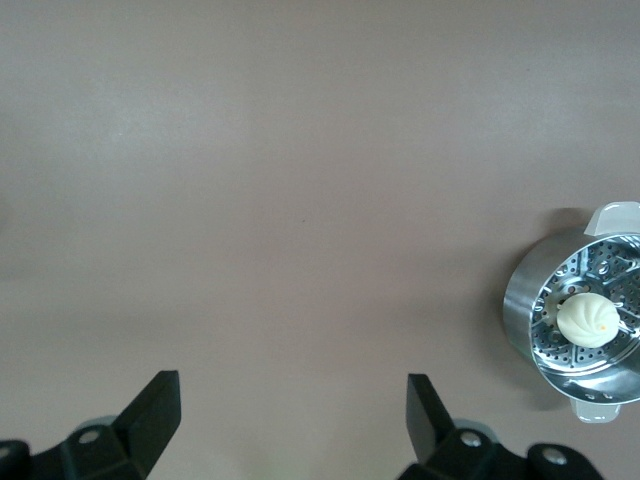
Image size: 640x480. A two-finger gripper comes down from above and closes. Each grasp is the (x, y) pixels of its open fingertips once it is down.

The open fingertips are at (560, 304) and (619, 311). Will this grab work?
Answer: Yes

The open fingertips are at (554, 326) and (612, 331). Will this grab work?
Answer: Yes

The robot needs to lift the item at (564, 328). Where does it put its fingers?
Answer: [[567, 343], [603, 293]]

